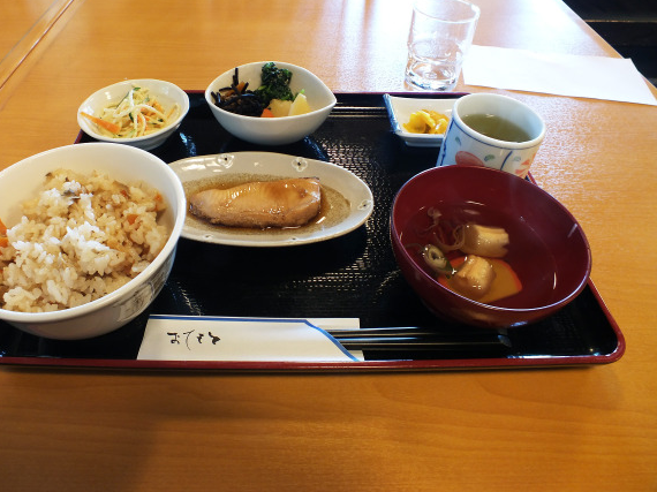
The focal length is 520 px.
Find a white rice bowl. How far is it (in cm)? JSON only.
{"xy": [67, 242], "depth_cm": 30.1}
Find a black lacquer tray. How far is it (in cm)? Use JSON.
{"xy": [319, 272], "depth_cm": 35.0}
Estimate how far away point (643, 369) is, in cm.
29.5
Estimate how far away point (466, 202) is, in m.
0.36
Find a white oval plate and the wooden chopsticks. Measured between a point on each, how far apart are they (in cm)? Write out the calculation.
White oval plate: at (273, 171), depth ≈ 43.3 cm
Wooden chopsticks: at (422, 339), depth ≈ 30.6 cm
Difference in the image plane ≈ 14.4 cm
Depth difference = 43.3 - 30.6 = 12.7 cm
Total distance = sqrt(difference in the image plane^2 + depth difference^2) = sqrt(14.4^2 + 12.7^2) = 19.2 cm
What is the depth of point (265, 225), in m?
0.39
